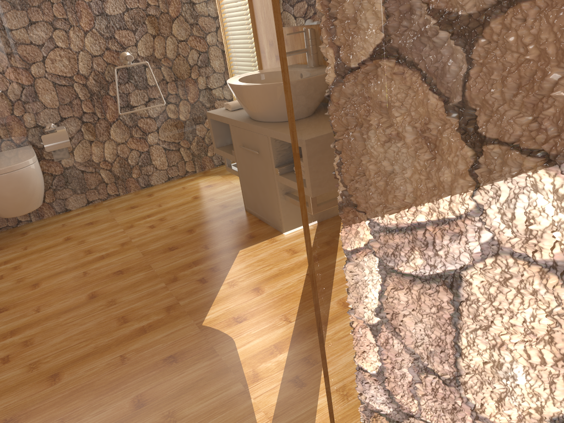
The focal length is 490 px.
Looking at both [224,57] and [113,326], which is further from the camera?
[224,57]

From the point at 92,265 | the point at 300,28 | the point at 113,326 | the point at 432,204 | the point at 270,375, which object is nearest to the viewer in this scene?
the point at 432,204

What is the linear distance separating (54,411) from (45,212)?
2.02 meters

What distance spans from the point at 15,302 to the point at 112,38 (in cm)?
182

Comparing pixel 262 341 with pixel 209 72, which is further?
pixel 209 72

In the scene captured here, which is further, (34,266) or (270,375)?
(34,266)

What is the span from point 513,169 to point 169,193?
10.7 feet

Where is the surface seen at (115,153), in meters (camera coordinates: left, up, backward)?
(1.17, 0.40, -3.43)

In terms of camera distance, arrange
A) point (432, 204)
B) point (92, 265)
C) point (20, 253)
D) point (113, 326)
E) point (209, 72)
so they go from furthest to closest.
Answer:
point (209, 72), point (20, 253), point (92, 265), point (113, 326), point (432, 204)

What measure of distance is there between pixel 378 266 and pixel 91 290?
2073 millimetres

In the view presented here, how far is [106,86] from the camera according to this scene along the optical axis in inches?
129

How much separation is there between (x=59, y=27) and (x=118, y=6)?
397 mm

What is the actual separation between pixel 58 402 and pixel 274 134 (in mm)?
1406

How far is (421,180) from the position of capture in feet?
1.41

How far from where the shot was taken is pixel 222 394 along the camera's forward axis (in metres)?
1.56

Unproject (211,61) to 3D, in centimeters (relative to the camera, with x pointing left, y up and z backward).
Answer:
(52, 110, -360)

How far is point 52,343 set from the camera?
1.96 m

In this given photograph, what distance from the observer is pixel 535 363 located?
0.38 m

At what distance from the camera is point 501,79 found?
0.33 m

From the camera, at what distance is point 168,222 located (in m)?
2.96

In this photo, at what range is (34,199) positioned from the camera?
2896 millimetres

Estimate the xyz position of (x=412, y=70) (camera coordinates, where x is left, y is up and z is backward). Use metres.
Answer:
(-0.11, 0.11, -0.40)

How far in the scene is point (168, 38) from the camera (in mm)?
3399
